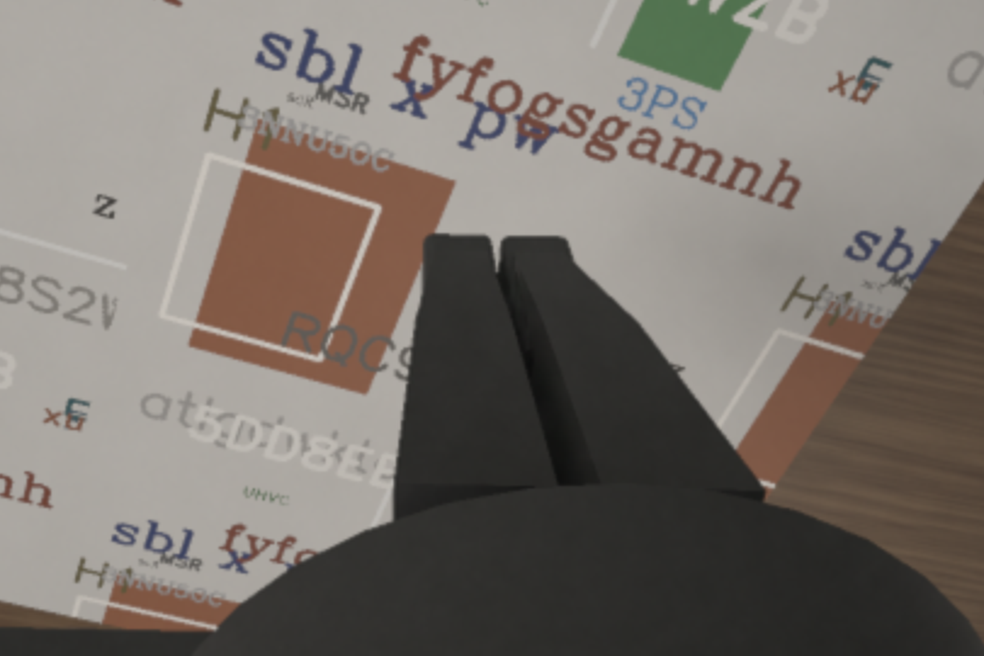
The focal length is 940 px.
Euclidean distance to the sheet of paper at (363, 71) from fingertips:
2.7 inches.
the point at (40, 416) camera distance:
8.3 inches.
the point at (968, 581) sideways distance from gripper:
Right 5.2 inches.
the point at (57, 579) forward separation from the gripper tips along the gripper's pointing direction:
2.4 inches.
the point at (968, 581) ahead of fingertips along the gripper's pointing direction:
2.6 inches.
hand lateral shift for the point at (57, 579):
Left 3.8 inches.
